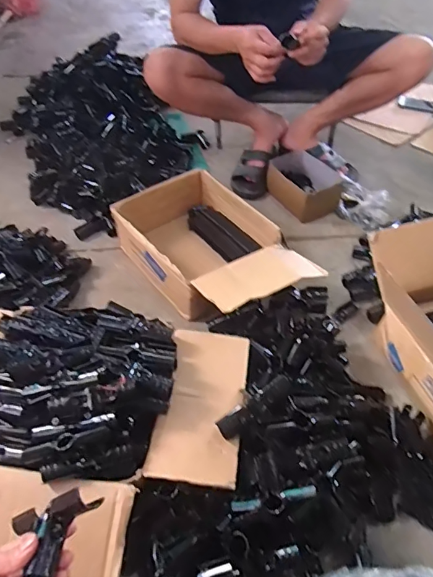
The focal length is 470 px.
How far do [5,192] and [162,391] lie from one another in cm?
96.8

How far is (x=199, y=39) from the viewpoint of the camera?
1.169 metres

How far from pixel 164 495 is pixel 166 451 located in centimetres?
6.0

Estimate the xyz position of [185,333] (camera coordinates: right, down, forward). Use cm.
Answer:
(-5.9, 8.3, 88.5)

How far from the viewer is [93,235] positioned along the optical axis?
1251 mm

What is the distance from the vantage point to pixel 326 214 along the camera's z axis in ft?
4.229

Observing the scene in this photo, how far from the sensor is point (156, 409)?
729mm

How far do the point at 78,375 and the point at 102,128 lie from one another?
2.946 feet

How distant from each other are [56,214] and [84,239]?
0.124 meters

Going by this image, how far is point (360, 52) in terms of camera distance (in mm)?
1293

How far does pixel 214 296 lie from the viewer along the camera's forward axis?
895 millimetres

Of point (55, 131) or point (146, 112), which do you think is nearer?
point (55, 131)

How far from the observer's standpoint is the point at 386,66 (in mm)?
1229

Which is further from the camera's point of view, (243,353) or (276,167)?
(276,167)

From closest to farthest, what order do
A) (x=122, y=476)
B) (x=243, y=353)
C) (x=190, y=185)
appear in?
(x=122, y=476) < (x=243, y=353) < (x=190, y=185)

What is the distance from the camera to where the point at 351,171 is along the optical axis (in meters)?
1.389

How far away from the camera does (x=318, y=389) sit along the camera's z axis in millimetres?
812

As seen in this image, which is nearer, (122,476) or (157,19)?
(122,476)

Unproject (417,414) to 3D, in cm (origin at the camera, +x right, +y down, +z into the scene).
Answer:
(35.4, 21.9, 84.7)

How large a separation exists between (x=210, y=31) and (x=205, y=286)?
2.267ft

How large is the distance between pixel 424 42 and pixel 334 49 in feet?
0.815

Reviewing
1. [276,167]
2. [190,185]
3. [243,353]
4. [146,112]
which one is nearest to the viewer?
[243,353]

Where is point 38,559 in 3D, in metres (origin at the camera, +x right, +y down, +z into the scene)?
(-0.171, 0.260, 0.473)
